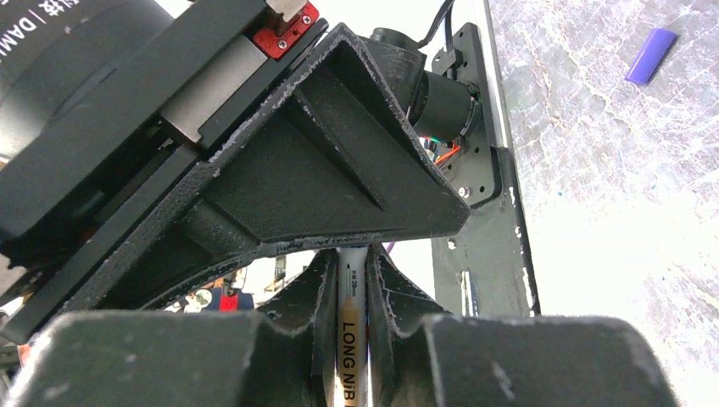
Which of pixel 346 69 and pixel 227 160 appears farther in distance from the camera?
pixel 346 69

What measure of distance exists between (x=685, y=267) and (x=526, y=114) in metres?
0.162

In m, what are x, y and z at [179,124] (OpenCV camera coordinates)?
(-0.039, -0.017, 0.079)

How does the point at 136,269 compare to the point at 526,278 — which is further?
the point at 526,278

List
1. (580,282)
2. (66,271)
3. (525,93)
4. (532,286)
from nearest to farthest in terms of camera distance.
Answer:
(66,271)
(580,282)
(532,286)
(525,93)

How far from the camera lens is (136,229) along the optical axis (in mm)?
76

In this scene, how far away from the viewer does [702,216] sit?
0.192m

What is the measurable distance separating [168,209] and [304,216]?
0.036 metres

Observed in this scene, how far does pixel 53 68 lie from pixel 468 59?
0.369m

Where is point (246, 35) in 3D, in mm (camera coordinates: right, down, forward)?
(-27, -41, 88)

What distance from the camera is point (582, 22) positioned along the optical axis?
0.271m

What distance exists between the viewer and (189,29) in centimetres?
7.6

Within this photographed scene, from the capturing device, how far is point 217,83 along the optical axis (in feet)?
0.275

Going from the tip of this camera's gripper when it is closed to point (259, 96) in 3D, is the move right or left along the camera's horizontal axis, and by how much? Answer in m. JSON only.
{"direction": "left", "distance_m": 0.022}

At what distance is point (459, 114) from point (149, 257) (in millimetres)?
309

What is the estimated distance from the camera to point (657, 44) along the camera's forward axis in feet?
0.709

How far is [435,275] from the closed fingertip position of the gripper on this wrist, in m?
0.256

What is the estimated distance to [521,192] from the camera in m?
0.301

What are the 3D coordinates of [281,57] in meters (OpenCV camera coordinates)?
(-0.019, -0.037, 0.092)

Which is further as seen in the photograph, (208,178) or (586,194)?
(586,194)

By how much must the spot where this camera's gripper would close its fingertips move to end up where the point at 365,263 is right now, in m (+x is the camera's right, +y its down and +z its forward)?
(0.004, 0.002, -0.029)

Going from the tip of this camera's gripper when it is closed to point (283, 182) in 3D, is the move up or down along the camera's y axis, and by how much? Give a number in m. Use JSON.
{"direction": "up", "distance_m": 0.023}

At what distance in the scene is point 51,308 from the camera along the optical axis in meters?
0.070

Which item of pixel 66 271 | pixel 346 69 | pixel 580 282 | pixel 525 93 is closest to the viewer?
pixel 66 271

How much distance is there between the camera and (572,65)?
0.274 m

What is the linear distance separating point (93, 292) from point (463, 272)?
31.5cm

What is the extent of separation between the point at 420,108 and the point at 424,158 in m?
0.219
